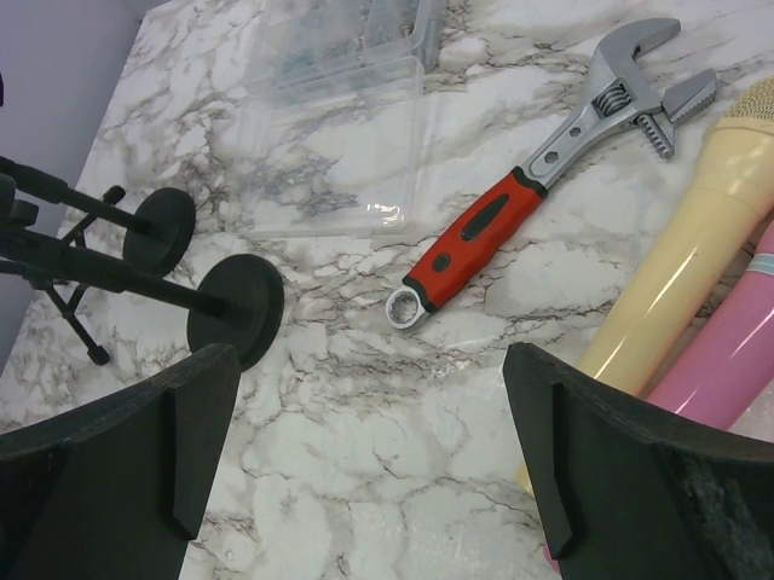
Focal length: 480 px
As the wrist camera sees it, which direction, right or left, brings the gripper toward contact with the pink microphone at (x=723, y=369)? Right
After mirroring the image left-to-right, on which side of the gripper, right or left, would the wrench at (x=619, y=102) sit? Left
